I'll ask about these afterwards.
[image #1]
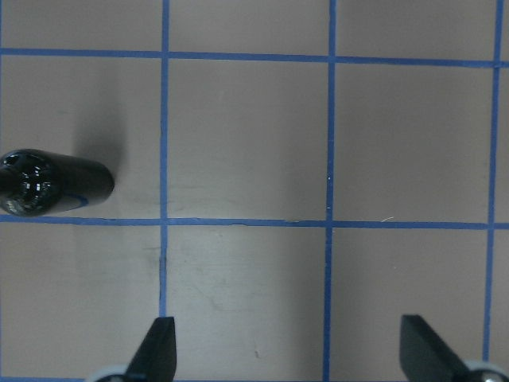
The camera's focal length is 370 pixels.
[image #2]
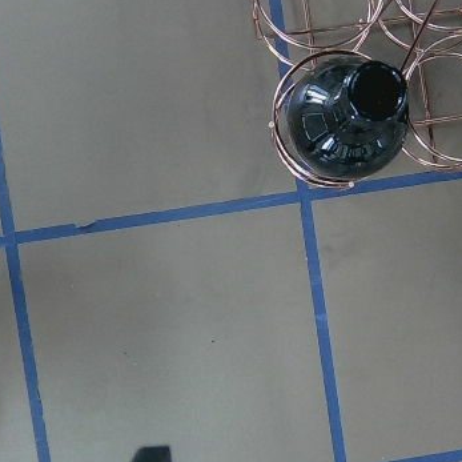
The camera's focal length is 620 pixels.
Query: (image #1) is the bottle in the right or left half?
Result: left
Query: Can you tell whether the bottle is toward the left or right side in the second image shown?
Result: right
